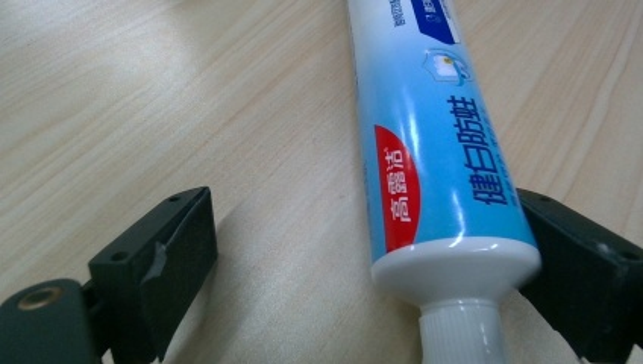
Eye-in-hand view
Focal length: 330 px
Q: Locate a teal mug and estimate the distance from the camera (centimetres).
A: Can't see any teal mug
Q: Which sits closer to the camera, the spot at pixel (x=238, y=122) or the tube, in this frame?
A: tube
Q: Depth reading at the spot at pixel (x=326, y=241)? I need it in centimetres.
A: 10.7
